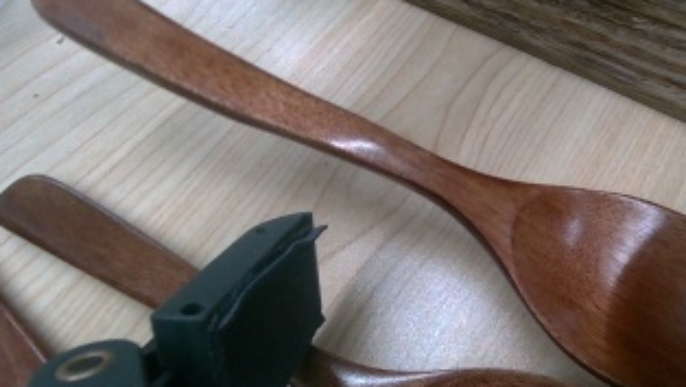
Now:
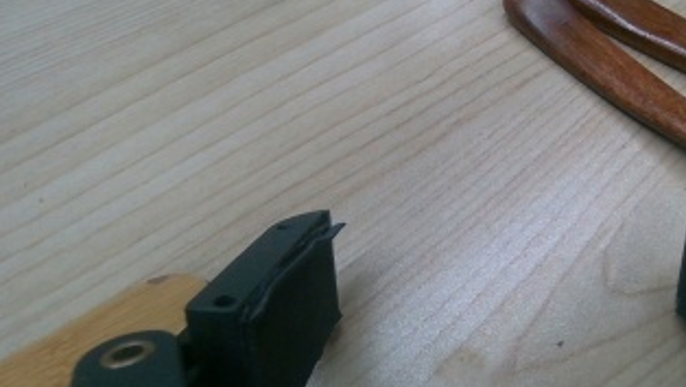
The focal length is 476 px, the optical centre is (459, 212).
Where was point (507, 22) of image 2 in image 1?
out of view
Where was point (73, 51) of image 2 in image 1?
out of view
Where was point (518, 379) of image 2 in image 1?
out of view
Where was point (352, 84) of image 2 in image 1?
out of view
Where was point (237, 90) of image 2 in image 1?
out of view
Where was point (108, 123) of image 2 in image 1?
out of view
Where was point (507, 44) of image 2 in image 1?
out of view
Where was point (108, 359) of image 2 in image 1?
on the gripper
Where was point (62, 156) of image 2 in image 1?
out of view
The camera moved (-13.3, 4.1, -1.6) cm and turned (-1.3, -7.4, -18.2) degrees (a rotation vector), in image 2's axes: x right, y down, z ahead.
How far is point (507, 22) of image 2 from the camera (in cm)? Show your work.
Same point in image 1: out of view, so can't triangulate
Estimated depth ≈ 14.6 cm
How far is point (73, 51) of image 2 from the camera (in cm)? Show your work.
Same point in image 1: out of view, so can't triangulate
Estimated depth ≈ 14.3 cm
